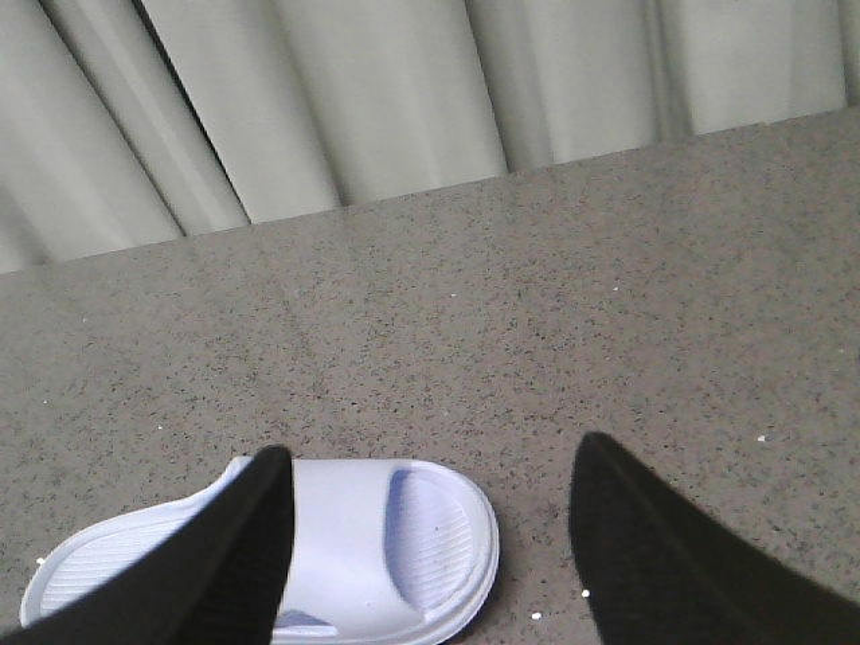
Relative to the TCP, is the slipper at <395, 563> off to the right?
No.
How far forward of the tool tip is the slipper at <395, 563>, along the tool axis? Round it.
14 centimetres forward.
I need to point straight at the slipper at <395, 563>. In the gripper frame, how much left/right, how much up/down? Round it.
2 centimetres left, then 14 centimetres down.
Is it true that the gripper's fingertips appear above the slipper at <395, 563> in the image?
Yes.
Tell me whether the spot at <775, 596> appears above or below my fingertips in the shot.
Below.
